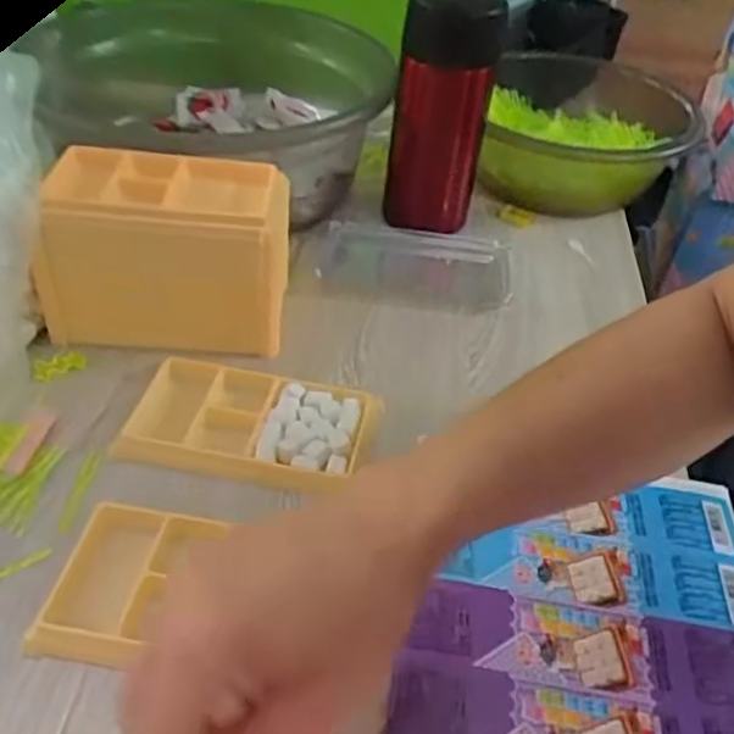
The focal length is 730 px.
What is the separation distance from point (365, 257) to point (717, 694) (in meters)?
0.388

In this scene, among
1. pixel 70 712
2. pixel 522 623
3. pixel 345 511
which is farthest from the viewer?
pixel 522 623

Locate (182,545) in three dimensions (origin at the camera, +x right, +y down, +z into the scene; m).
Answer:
(-0.088, 0.085, 0.345)

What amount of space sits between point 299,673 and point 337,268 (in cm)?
40.9

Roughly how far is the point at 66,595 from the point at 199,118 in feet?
1.620

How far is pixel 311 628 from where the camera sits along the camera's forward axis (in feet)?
0.764

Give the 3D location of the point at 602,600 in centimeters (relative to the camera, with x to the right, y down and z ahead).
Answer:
(11.2, 11.1, 34.6)

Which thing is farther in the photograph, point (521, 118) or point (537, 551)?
point (521, 118)

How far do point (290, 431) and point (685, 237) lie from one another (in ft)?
1.595

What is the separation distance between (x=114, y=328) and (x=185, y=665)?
273mm

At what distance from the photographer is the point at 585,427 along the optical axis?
305mm

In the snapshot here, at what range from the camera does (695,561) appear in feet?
1.209

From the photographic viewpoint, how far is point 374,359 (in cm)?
46.6

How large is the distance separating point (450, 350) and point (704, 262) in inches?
14.66

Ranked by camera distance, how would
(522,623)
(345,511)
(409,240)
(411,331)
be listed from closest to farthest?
1. (345,511)
2. (522,623)
3. (411,331)
4. (409,240)

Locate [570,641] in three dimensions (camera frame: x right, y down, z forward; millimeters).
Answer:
(92, 124, 328)

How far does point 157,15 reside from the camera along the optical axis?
0.709m

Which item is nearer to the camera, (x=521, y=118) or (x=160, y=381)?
(x=160, y=381)

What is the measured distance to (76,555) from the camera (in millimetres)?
339

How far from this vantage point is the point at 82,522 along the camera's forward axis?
0.364 metres

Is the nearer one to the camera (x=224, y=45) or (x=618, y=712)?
(x=618, y=712)

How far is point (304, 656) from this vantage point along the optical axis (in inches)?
9.09

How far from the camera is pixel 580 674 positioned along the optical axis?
1.043 ft
